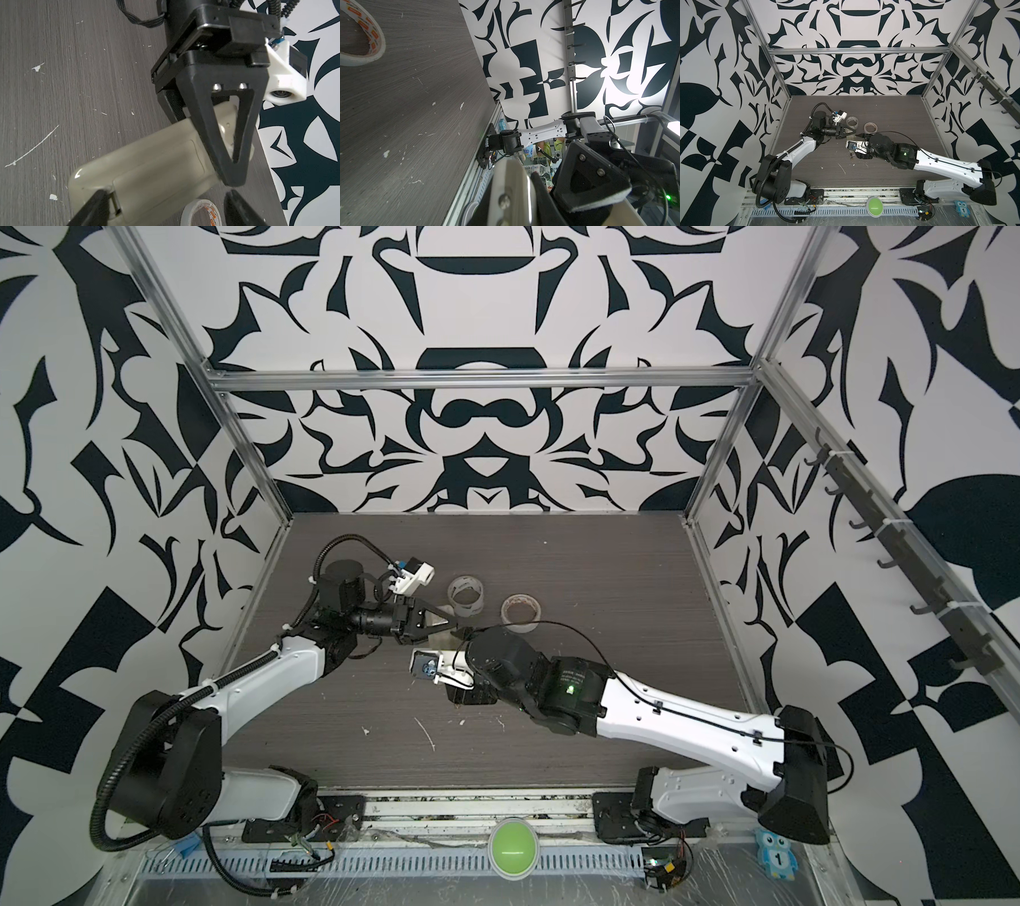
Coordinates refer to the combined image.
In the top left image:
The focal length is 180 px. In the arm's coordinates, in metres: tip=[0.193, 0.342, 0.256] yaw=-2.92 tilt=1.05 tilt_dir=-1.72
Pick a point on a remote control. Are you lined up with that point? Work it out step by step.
Remote control: at (144, 172)
Where the gripper would land if lowered vertically: (151, 199)
Offset right in the picture ≈ -0.005 m
Offset up in the picture ≈ 0.012 m
Picture right, in the arm's axes = (cos(yaw), sin(yaw)) = (cos(-2.92), sin(-2.92)) = (-0.976, -0.220)
Picture up, in the arm's axes = (-sin(yaw), cos(yaw)) = (0.220, -0.976)
Move = offset right · picture right + offset up · picture up = -0.005 · (-0.976, -0.220) + 0.012 · (0.220, -0.976) = (0.008, -0.011) m
Goal = tip + move = (0.193, 0.342) + (0.008, -0.011) = (0.201, 0.331) m
Length of the move = √(0.008² + (-0.011)²) = 0.014 m
Lined up (within 0.02 m)? 0.014 < 0.02, so yes
